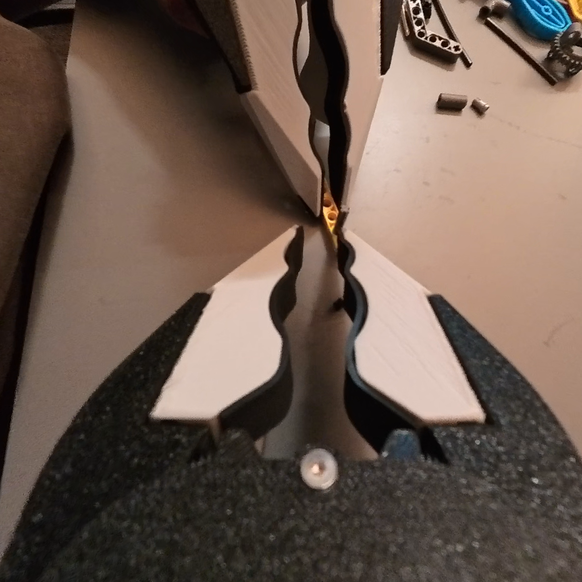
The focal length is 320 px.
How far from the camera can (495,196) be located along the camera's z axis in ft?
0.55

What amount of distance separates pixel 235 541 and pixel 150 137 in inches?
7.61

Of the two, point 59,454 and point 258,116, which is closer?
point 59,454

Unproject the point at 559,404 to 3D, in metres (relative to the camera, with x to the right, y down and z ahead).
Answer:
(0.127, 0.053, 0.144)

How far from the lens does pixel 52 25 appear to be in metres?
0.20

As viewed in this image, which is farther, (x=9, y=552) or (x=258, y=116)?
(x=258, y=116)

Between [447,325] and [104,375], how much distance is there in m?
0.15

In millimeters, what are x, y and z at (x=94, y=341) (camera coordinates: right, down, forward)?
(-87, 21, 161)

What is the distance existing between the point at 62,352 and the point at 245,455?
136 millimetres

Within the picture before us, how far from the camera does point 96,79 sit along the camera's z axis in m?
0.19

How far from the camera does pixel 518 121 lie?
17.7cm

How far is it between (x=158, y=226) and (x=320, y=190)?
0.09 meters

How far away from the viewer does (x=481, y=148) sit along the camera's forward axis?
0.17 metres

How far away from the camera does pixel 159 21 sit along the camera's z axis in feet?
0.66

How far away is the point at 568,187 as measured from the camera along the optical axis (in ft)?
0.55

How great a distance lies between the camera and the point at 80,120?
18.7 cm

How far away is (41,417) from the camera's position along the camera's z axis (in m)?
0.15

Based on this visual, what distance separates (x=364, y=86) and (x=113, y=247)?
0.468 ft

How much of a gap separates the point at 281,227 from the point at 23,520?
13.6 centimetres

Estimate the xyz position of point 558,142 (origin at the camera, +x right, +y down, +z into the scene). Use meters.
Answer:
(0.163, -0.090, 0.173)
